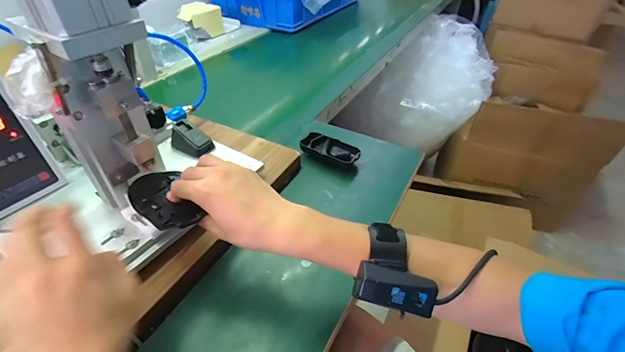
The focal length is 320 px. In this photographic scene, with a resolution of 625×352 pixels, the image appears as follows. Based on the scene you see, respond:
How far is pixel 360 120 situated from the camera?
4.703ft

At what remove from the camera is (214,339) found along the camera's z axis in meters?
0.363

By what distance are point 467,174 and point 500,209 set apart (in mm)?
272

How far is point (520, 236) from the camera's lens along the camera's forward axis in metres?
1.274

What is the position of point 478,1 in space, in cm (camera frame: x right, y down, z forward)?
(83.0, -87.2, 162.0)

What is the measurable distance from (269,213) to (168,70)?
0.753 m

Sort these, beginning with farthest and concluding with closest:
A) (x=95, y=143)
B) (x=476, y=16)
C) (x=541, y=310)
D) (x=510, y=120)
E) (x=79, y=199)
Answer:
(x=476, y=16) → (x=510, y=120) → (x=79, y=199) → (x=95, y=143) → (x=541, y=310)

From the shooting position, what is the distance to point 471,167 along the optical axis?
143.9cm

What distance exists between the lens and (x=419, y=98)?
124.0 centimetres

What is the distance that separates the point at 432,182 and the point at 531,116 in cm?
42.9

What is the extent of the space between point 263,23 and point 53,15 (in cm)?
101.4

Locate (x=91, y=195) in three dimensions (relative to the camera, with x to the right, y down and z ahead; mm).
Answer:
(-304, 27, 446)

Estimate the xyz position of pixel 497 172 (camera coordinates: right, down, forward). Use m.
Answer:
(0.815, -0.015, 1.428)

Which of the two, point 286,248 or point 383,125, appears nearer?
point 286,248

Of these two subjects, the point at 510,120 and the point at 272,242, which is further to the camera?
the point at 510,120

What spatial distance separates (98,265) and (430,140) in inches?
52.64

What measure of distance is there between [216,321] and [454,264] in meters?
0.274

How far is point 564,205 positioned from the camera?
4.961 feet

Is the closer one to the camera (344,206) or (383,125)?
(344,206)

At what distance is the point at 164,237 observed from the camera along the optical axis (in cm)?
38.3

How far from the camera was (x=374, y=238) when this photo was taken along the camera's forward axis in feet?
1.032

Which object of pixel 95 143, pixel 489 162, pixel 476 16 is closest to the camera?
pixel 95 143

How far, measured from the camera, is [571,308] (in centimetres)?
27.3
